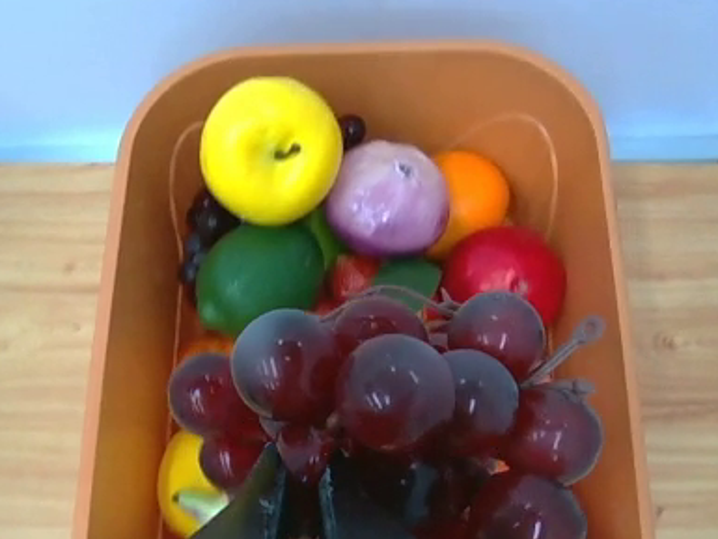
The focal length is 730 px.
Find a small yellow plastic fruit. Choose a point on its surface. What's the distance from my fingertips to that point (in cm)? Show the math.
Where the fingertips would meet: at (305, 455), depth ≈ 14.9 cm
Small yellow plastic fruit: at (271, 144), depth ≈ 37.6 cm
Forward = object depth - fingertip depth = 37.6 - 14.9 = 22.7 cm
Right of the fingertips ≈ -1.9 cm
Down from the fingertips ≈ -13.1 cm
Distance = sqrt(forward^2 + right^2 + down^2) = sqrt(22.7^2 + (-1.9)^2 + (-13.1)^2) = 26.3 cm
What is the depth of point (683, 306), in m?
0.531
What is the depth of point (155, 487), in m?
0.433
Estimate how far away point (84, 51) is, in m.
0.507
